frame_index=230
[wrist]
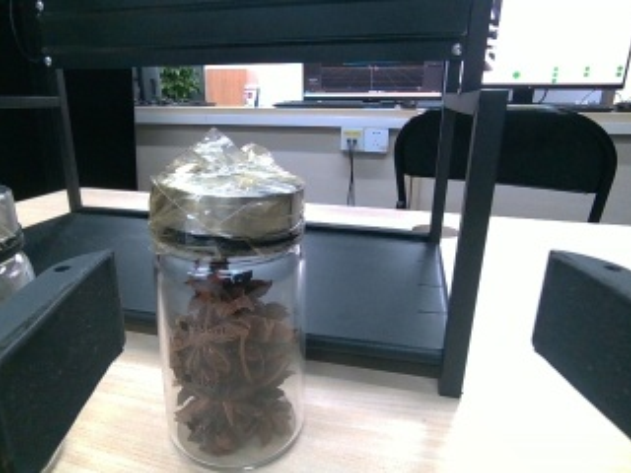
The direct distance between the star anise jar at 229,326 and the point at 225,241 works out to 36 mm.
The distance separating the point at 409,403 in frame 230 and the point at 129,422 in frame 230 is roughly 148 mm.
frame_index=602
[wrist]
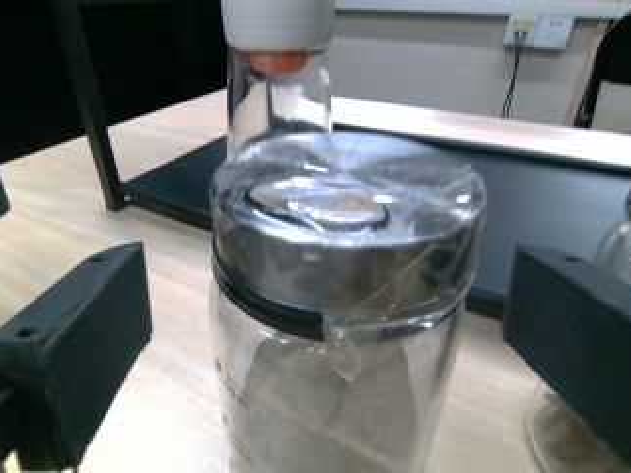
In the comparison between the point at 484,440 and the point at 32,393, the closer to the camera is the point at 32,393.
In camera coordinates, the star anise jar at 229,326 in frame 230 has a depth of 168 mm.
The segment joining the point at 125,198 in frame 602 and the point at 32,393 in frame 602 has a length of 391 mm.
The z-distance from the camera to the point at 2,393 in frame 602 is 59 mm.
